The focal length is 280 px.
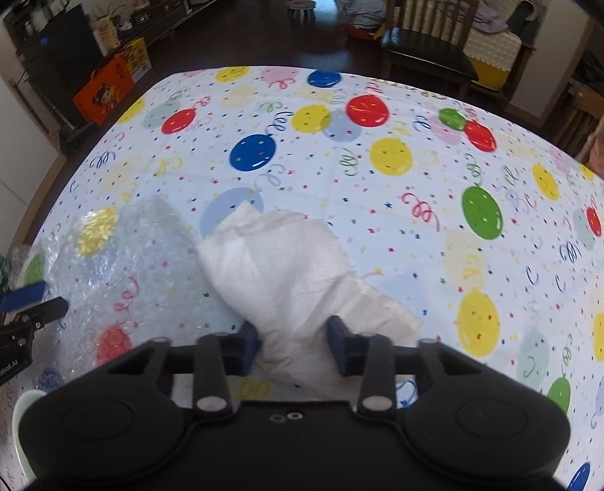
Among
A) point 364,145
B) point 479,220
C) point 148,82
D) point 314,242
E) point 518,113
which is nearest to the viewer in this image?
point 314,242

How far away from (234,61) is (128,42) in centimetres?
91.4

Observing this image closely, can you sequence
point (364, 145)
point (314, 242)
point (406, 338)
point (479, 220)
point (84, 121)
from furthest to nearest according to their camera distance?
1. point (84, 121)
2. point (364, 145)
3. point (479, 220)
4. point (314, 242)
5. point (406, 338)

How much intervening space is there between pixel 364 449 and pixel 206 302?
5.89 inches

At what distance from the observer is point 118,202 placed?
0.214 metres

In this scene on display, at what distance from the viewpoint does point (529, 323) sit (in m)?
0.155

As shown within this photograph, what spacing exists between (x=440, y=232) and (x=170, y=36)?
9.558 ft

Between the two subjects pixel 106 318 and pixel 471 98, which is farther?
pixel 471 98

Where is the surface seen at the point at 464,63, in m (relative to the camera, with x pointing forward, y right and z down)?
(0.849, 0.734, -0.845)

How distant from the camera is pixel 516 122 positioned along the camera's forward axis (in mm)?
1204

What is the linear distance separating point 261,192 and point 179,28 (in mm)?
3134

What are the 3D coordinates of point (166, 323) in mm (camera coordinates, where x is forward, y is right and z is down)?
(170, -87, 45)

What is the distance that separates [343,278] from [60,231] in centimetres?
26.8

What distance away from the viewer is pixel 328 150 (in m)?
0.221

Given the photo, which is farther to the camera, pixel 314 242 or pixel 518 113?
pixel 518 113

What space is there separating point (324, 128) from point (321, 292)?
157 mm

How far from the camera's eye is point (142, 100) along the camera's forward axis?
0.918 feet

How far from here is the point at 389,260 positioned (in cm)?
18.1

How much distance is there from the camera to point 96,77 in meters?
1.203

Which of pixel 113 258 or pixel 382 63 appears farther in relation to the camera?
pixel 382 63

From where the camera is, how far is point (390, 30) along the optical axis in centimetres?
97.2

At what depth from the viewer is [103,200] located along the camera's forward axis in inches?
8.52

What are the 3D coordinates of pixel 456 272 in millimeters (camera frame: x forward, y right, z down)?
(175, 112, 11)
